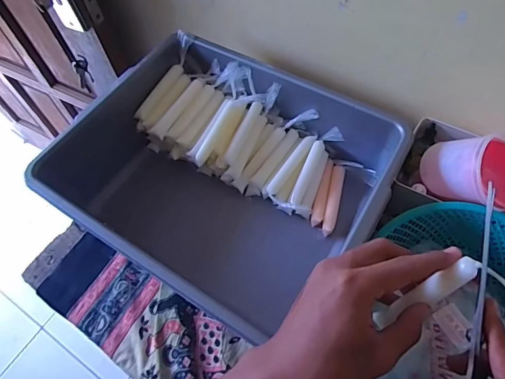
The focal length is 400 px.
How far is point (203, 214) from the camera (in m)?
0.468
